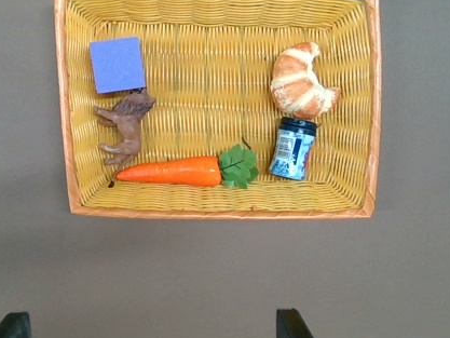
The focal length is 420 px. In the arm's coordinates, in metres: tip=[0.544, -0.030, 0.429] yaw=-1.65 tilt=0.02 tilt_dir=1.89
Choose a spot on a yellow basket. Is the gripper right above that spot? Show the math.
Yellow basket: at (64, 98)
Spot straight below the gripper: (178, 172)
Gap right in the picture ~ -0.136 m
Gap up in the picture ~ 0.099 m
Picture right, in the arm's axes = (cos(yaw), sin(yaw)) = (cos(-1.65), sin(-1.65)) = (-0.079, -0.997)
Picture up, in the arm's axes = (-sin(yaw), cos(yaw)) = (0.997, -0.079)
Move = gap right * picture right + gap up * picture up = -0.136 * (-0.079, -0.997) + 0.099 * (0.997, -0.079) = (0.109, 0.128) m
Goal = tip + move = (0.544, -0.030) + (0.109, 0.128) = (0.653, 0.098) m
Distance to move = sqrt(0.109**2 + 0.128**2) = 0.168 m
Lined up (within 0.02 m)? 0.168 >= 0.02, so no
